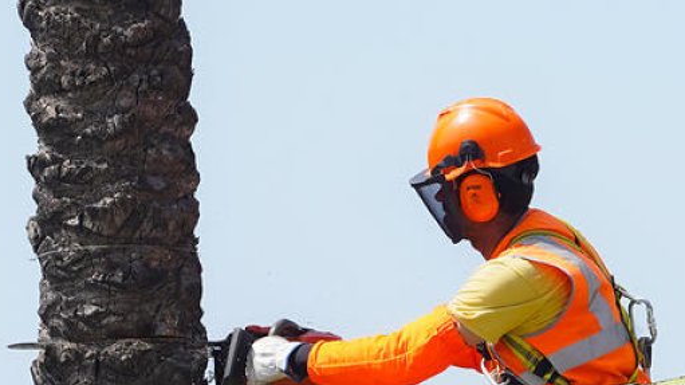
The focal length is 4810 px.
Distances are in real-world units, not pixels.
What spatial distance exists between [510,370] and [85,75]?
1972 millimetres

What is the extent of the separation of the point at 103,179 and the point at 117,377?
2.19 ft

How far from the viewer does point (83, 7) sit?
15542 mm

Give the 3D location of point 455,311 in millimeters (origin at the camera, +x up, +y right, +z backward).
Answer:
(-346, 326, -13939)

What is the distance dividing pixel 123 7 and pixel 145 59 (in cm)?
18

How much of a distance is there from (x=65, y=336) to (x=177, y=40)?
3.68 ft

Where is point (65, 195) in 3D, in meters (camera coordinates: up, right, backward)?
(-0.01, -0.89, -15.41)

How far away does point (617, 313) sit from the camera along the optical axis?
47.0ft

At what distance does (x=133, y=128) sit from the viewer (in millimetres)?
15403

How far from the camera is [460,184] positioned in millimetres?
14998

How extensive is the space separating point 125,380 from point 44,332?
18.7 inches

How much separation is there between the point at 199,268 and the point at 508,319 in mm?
2049

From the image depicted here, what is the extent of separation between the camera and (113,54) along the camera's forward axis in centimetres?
1543

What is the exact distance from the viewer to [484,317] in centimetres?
1388

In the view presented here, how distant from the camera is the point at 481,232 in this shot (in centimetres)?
1509

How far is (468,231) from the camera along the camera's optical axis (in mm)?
15147

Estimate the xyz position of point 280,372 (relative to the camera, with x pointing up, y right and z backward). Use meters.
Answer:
(-0.55, -0.19, -14.75)

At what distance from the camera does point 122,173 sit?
15350 millimetres
